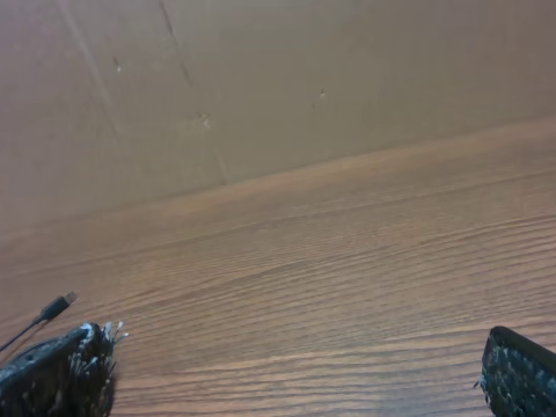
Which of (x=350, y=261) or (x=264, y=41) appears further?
(x=264, y=41)

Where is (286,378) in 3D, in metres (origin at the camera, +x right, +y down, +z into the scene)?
(0.007, 0.132, 0.291)

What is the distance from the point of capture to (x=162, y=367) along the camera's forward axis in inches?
13.30

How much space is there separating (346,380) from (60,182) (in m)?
0.620

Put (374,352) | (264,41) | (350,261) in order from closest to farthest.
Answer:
1. (374,352)
2. (350,261)
3. (264,41)

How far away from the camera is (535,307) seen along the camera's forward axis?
279 millimetres

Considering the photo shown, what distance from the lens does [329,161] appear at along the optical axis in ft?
2.054

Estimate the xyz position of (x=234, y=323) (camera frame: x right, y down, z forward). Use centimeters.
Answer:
(-4.0, 10.9, 35.9)

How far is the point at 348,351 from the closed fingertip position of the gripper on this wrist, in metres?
0.223

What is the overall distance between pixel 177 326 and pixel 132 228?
27.4cm

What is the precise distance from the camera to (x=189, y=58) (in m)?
0.567

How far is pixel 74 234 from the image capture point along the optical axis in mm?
650

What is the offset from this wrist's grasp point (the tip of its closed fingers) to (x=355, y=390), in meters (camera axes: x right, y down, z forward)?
(0.050, 0.097, 0.171)

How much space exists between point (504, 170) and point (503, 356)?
1.472 feet

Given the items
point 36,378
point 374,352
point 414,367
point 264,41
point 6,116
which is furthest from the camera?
point 6,116

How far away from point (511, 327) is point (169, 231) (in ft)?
1.466

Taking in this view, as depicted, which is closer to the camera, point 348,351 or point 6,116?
point 348,351

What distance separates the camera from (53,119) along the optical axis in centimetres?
62.9

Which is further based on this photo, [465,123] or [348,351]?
[465,123]

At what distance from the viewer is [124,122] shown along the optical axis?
2.041 ft

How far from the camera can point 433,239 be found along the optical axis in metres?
0.383

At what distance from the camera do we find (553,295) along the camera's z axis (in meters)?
0.283

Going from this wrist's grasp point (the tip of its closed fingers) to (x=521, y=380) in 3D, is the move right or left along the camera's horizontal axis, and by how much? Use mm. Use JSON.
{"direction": "right", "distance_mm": 45}

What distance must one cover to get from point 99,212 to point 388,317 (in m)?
0.578

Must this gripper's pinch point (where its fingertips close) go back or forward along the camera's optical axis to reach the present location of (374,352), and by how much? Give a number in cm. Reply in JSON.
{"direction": "forward", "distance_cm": 19.4}

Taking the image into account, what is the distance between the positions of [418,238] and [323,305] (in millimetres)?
130

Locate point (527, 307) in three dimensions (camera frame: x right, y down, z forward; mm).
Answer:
(197, 78, 282)
